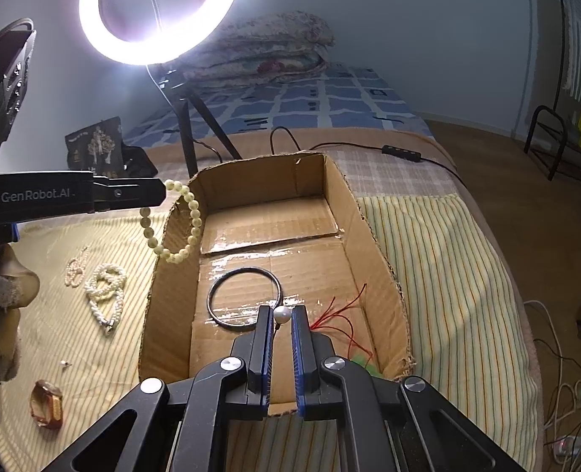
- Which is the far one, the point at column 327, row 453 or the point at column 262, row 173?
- the point at column 262, row 173
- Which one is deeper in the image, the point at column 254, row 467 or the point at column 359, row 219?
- the point at column 359, row 219
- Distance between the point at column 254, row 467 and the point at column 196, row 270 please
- 19.5 cm
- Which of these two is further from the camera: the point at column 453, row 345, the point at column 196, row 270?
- the point at column 196, row 270
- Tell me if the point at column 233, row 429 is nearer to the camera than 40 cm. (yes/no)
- yes
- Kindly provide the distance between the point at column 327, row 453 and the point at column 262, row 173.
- 29.3 cm
